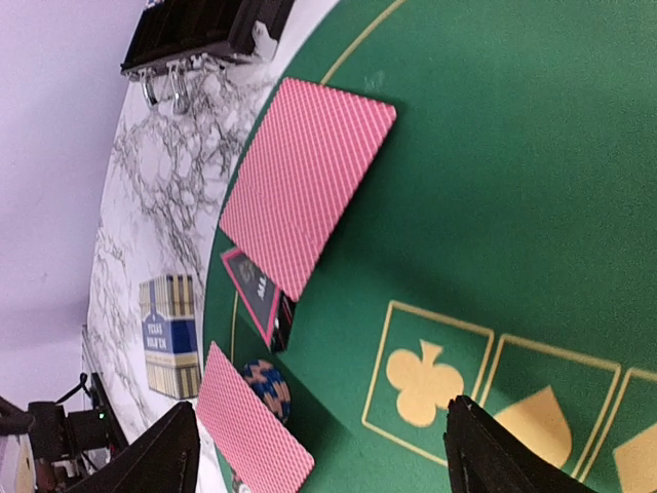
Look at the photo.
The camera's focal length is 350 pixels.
**From this vantage point, how far off is the surface at (417, 34)?
[A] 8 centimeters
[B] 5 centimeters
[C] 13 centimeters
[D] 20 centimeters**
C

**From this vantage point, how far off is the surface at (119, 172)?
[A] 41 centimeters
[B] 72 centimeters**
A

**From this vantage point, how far off is the surface at (214, 195)?
[A] 23 centimeters
[B] 50 centimeters
[C] 109 centimeters**
A

**From this vantage point, how far off is the surface at (386, 385)?
[A] 13 centimeters
[B] 19 centimeters
[C] 9 centimeters
[D] 27 centimeters**
A

**From this vantage point, how far off is the surface at (164, 372)?
[A] 189 centimeters
[B] 46 centimeters
[C] 94 centimeters
[D] 23 centimeters**
D

